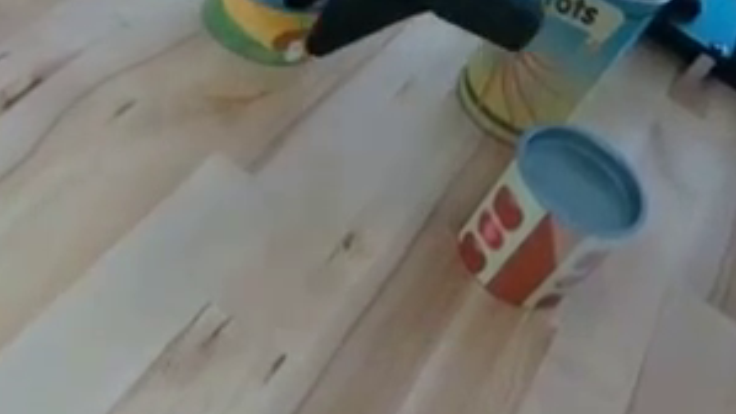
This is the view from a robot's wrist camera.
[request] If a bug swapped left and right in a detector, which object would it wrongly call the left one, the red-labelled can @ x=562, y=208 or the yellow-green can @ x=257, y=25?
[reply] The red-labelled can
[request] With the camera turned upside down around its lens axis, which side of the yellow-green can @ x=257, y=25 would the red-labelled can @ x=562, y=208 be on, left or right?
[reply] Left
